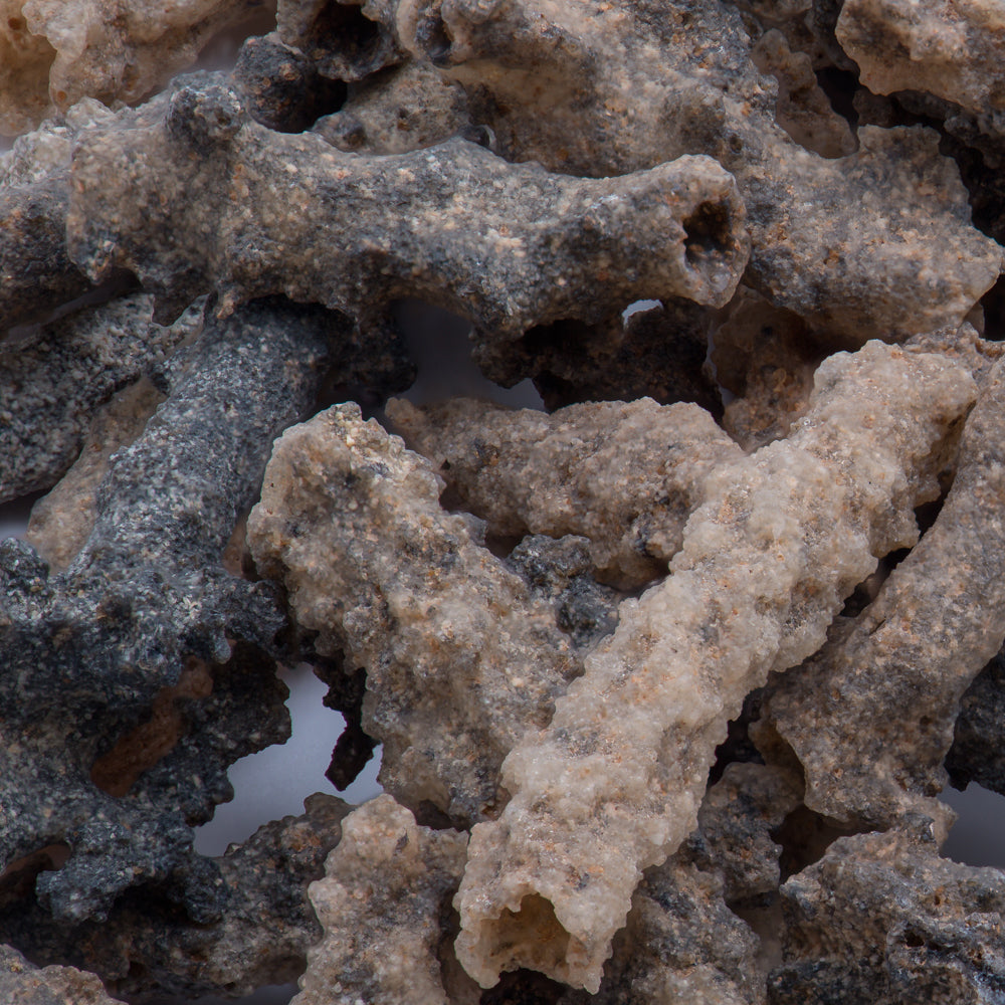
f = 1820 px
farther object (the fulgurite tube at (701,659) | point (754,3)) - Point (754,3).
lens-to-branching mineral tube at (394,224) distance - 10.7 centimeters.
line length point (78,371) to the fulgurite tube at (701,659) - 4.8 centimeters.
